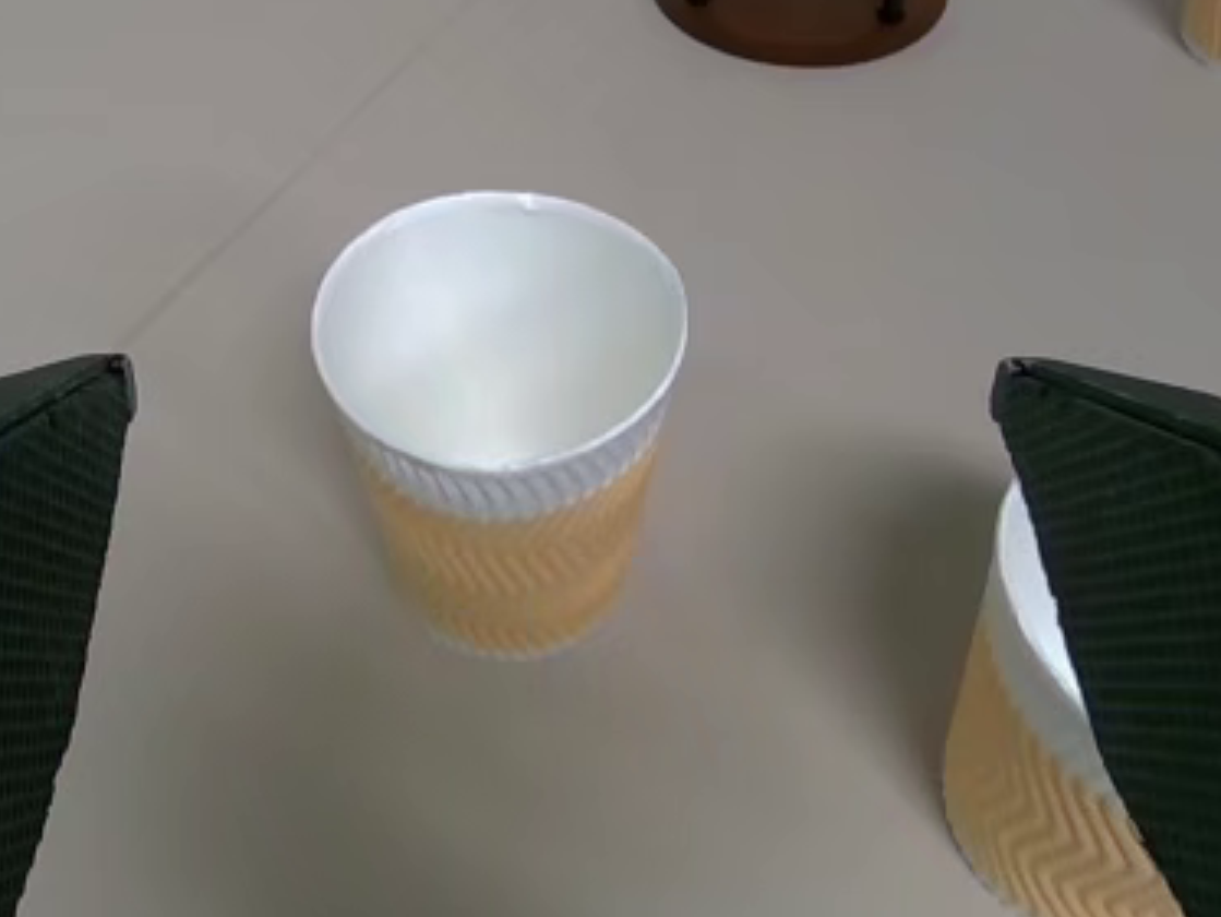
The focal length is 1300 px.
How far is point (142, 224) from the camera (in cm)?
39.3
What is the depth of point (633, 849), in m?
0.25
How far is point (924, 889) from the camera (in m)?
0.24
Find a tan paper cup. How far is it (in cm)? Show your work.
Location: (499, 335)
Edges: (427, 621), (531, 198)
Size in pixels = √((531 - 427)² + (621 - 198)²) = 436 px
Actual size ≈ 9.2 cm
Distance from the camera = focal length × actual size / size in pixels = 1300 × 9.2 / 436 = 27.4 cm
